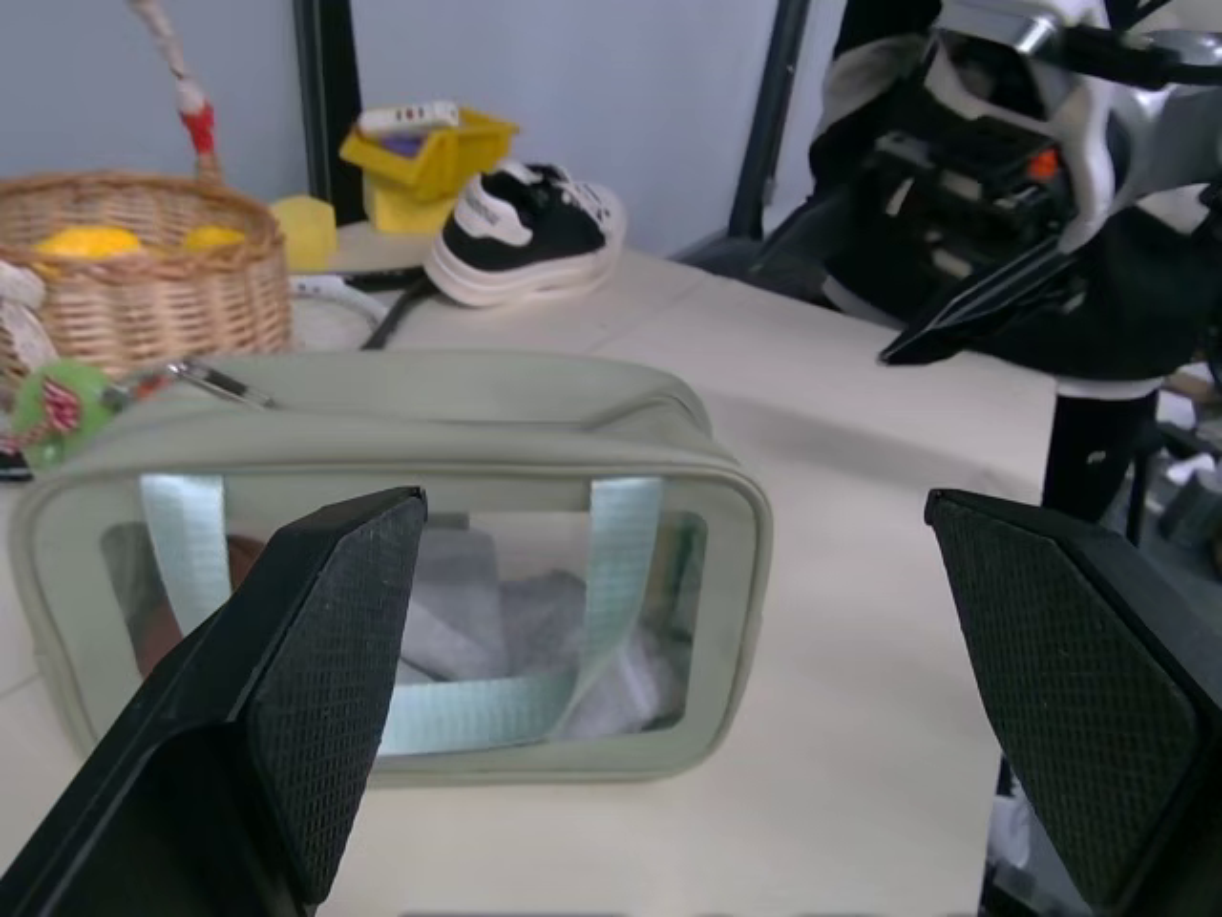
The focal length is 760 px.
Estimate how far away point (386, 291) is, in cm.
69.0
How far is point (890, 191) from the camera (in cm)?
28.3
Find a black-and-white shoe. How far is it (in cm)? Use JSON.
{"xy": [518, 228], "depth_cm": 65.9}
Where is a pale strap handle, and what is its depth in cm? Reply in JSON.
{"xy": [623, 574], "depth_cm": 25.8}
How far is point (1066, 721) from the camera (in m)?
0.072
